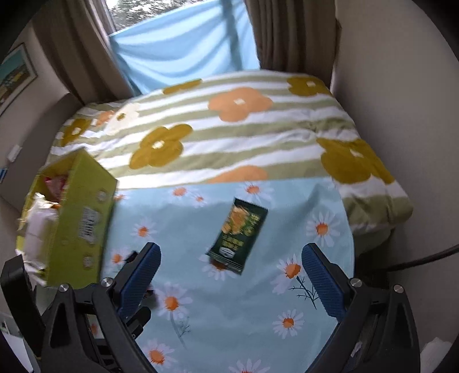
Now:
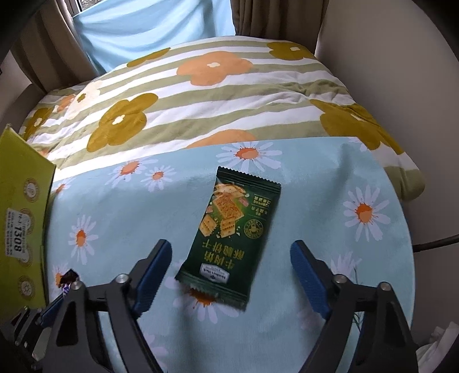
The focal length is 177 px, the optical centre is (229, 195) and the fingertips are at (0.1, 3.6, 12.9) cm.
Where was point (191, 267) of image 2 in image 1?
[214, 249]
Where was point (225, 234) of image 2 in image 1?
[234, 233]
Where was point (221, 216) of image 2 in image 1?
[233, 223]
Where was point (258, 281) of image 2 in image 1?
[249, 259]
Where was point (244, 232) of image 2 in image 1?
[244, 232]
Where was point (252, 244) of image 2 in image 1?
[247, 239]
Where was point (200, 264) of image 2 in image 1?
[220, 247]
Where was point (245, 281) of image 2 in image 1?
[242, 258]
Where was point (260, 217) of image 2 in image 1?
[254, 226]
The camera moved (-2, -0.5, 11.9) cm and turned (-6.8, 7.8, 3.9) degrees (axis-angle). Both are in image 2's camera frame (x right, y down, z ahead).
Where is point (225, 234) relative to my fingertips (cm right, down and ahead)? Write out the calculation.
In image 1: (234, 233)
Lens distortion: small
Corrected for the turn = (234, 233) rotated by (6.8, -7.8, -3.9) degrees = (212, 212)
Parallax in y = 212 - 234 = -22 px
Pixels from centre = 212 - 195 = 17 px
Depth = (focal length × move down - pixels from centre × move ahead) / parallax = (177 × (-0.5) - 17 × 11.9) / (-22) = (-88.5 - 202.3) / (-22) = -290.8 / (-22) = 13.2 cm
Right of the camera = (x - centre x) × depth / focal length = (225 - 229) × 13.2 / 177 = -0.3 cm
Down from the camera = (y - centre y) × depth / focal length = (234 - 195) × 13.2 / 177 = 2.9 cm
From the fingertips = (right, down, depth) - fingertips = (-0.3, 2.9, 13.2) - (0.1, 3.6, 12.9) = (-0.4, -0.7, 0.3) cm
Between the fingers? yes
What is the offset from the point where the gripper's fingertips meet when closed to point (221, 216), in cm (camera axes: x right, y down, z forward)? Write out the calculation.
In image 1: (233, 223)
Lens distortion: small
Corrected for the turn = (233, 223) rotated by (6.8, -7.8, -3.9) degrees = (210, 202)
Parallax in y = 202 - 216 = -14 px
Pixels from centre = 202 - 195 = 7 px
Depth = (focal length × move down - pixels from centre × move ahead) / parallax = (177 × (-0.5) - 7 × 11.9) / (-14) = (-88.5 - 83.3) / (-14) = -171.8 / (-14) = 12.3 cm
Right of the camera = (x - centre x) × depth / focal length = (221 - 229) × 12.3 / 177 = -0.6 cm
Down from the camera = (y - centre y) × depth / focal length = (216 - 195) × 12.3 / 177 = 1.5 cm
From the fingertips = (right, down, depth) - fingertips = (-0.6, 1.5, 12.3) - (0.1, 3.6, 12.9) = (-0.7, -2.1, -0.6) cm
Between the fingers? no
